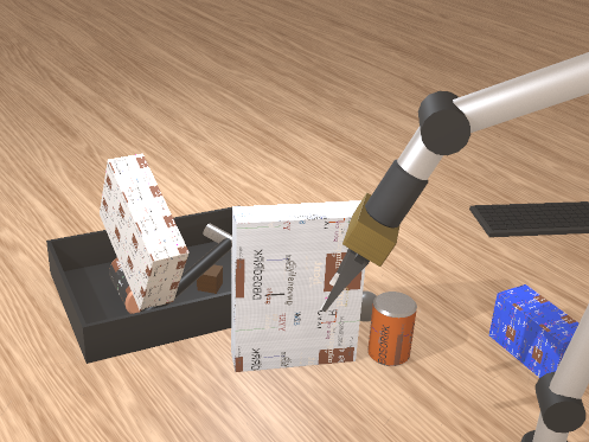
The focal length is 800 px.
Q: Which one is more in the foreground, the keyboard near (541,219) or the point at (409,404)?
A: point at (409,404)
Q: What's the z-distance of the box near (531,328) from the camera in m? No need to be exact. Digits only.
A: 1.4
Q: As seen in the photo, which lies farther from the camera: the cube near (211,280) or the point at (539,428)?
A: cube near (211,280)
